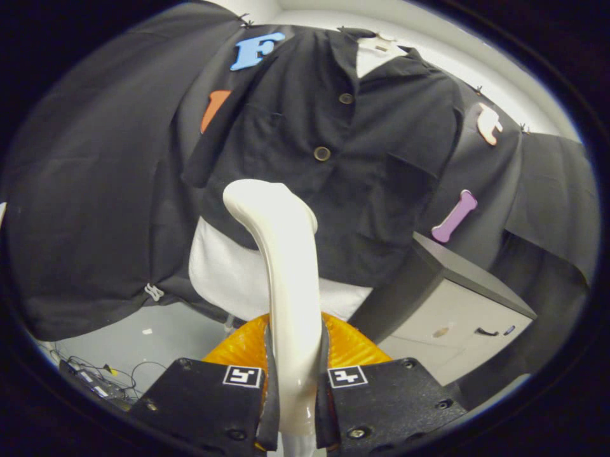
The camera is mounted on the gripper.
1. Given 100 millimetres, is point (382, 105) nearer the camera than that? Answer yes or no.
no
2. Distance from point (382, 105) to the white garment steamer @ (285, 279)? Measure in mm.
340 millimetres
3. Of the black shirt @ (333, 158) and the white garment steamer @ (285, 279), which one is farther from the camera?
the black shirt
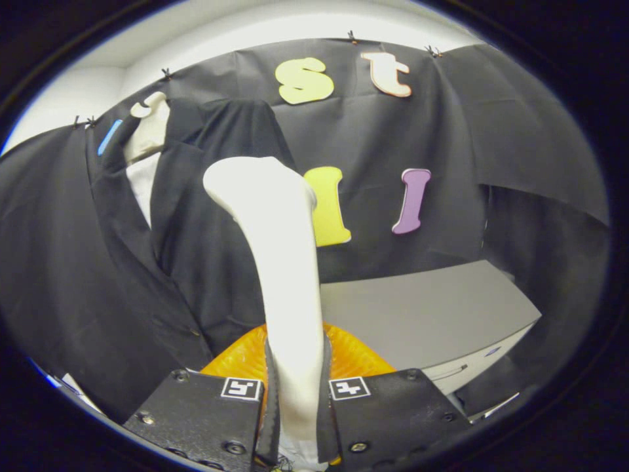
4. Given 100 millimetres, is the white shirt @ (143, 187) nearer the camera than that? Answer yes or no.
no
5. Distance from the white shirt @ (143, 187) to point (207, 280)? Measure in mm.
204 millimetres
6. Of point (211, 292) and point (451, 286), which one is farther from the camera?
point (451, 286)
